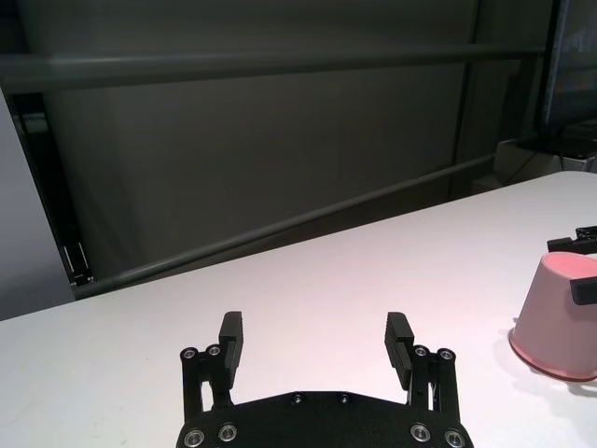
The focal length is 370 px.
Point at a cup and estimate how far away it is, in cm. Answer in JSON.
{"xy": [559, 318], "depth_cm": 28.0}
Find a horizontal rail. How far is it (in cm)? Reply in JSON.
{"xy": [281, 65], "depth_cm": 67.8}
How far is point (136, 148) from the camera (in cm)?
76.5
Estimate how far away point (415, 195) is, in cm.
142.4
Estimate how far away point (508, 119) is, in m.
1.337
